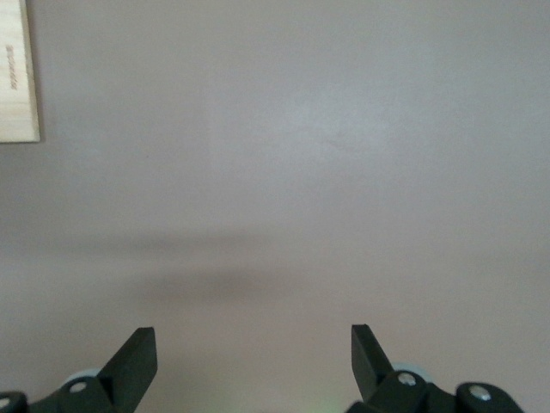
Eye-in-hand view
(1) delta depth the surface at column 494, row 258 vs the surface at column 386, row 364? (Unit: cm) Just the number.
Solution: 48.8
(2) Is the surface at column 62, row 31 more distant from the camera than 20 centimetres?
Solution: yep
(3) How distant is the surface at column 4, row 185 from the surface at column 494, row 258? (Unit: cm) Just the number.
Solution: 89.1
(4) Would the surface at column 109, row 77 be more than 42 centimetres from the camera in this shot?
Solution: yep
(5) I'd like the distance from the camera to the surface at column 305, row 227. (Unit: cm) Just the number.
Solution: 59.5
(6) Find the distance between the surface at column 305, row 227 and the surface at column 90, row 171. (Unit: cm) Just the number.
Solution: 39.3
